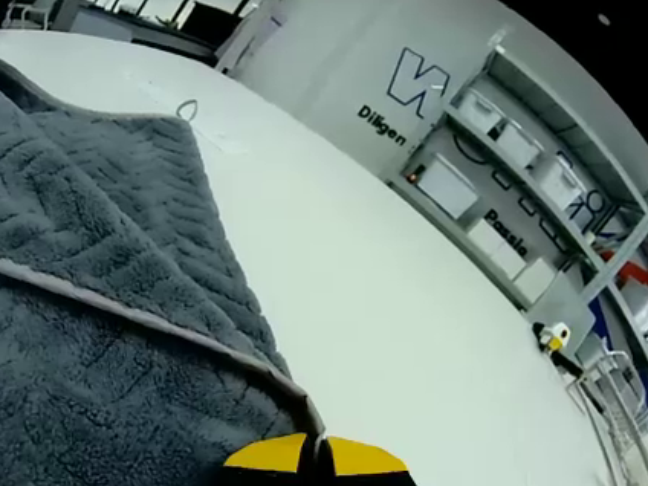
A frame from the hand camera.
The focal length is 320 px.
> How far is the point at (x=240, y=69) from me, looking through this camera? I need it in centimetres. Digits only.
248.0
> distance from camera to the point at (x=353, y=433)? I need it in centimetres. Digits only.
14.1
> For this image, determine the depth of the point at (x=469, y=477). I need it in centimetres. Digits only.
15.6
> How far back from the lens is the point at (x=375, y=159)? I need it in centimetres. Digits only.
252.7
